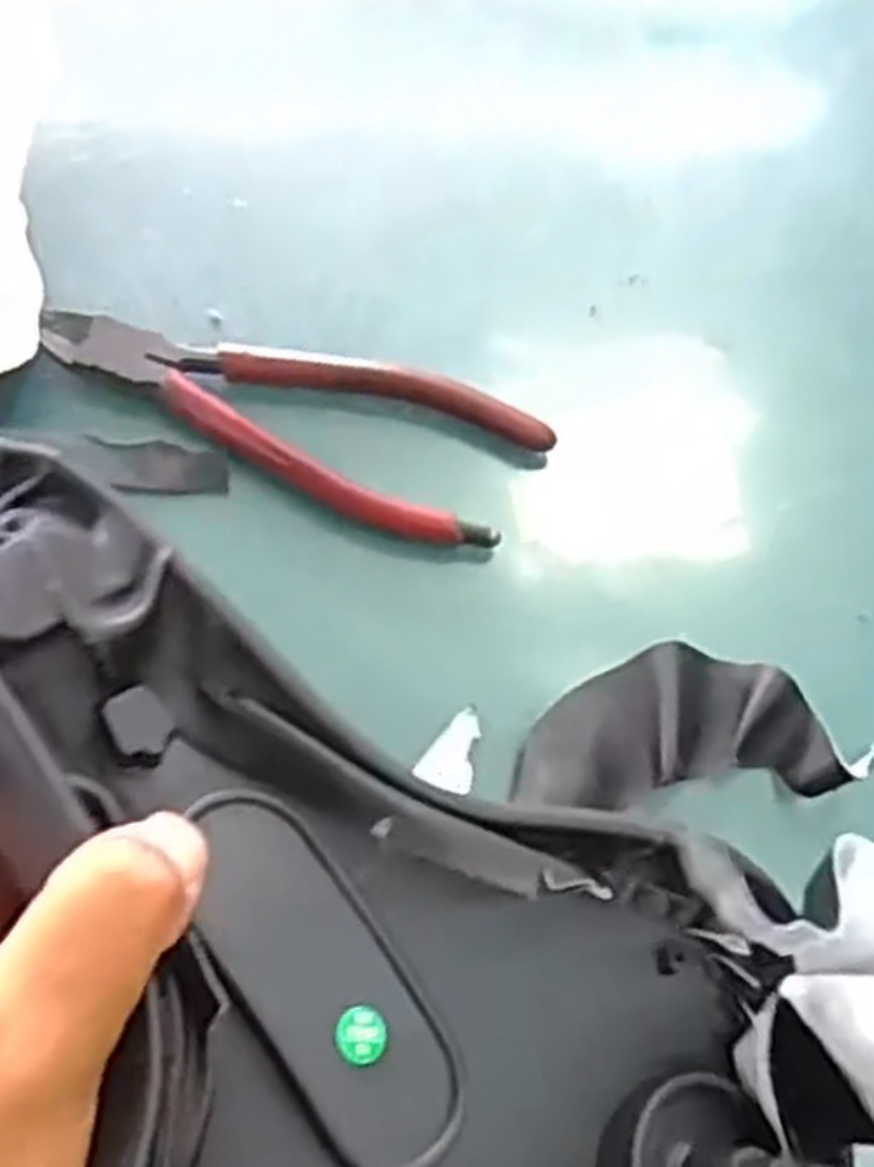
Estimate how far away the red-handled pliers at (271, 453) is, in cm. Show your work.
Edge pixels: (42, 315), (555, 443)
True size across the line of sight ≈ 16.0 cm
Apparent size = √((555 − 42)² + (443 − 315)²) = 529 px
Focal length ≈ 1210 px
Distance from the camera = focal length × true size ÷ apparent size = 1210 × 16.0 ÷ 529 = 36.6 cm
